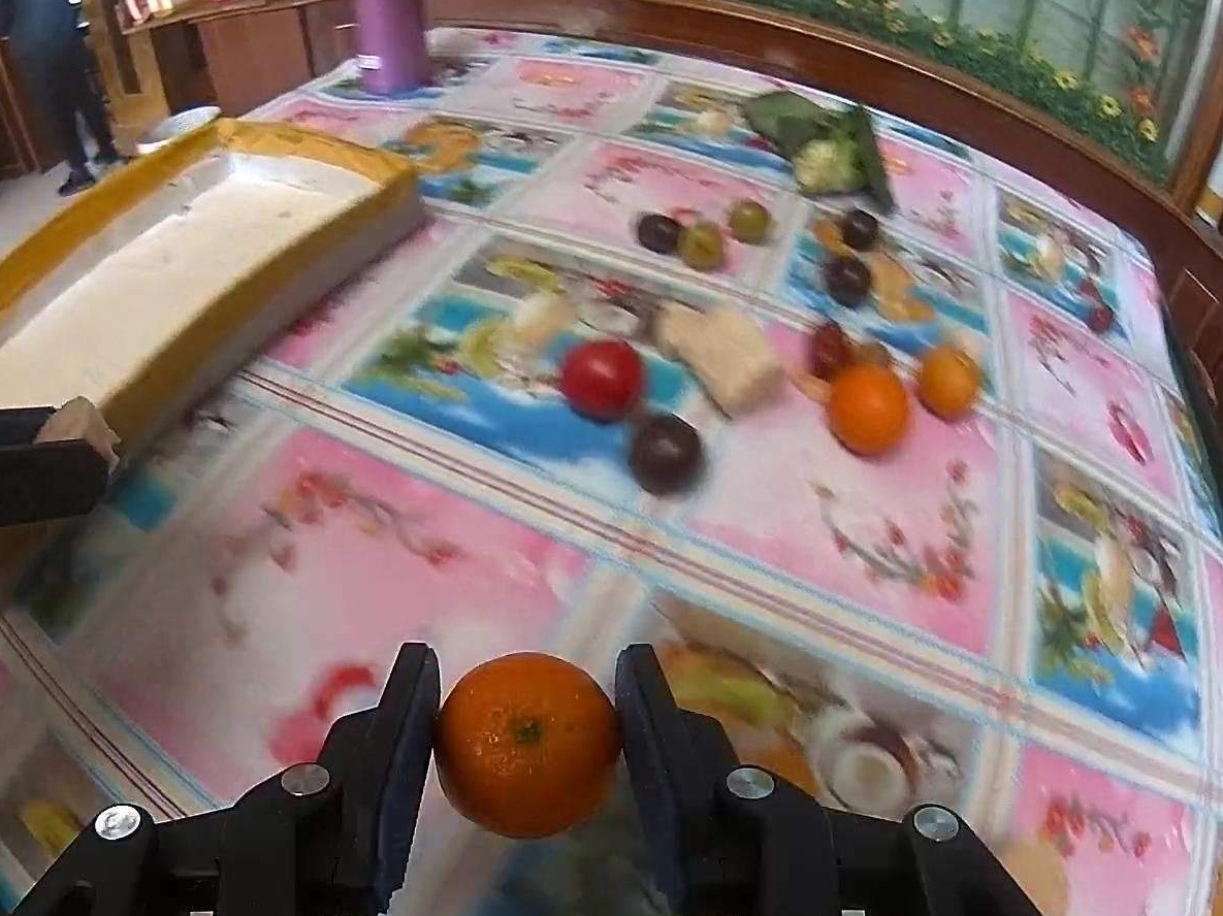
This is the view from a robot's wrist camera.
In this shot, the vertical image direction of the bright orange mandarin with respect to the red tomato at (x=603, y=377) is down.
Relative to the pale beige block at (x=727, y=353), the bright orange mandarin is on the left in the image.
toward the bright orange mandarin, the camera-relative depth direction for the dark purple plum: closer
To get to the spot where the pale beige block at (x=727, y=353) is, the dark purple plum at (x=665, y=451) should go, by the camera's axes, 2.8 centimeters to the right, 3.8 centimeters up and 1.7 centimeters forward.
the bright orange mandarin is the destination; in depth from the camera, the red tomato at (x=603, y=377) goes closer
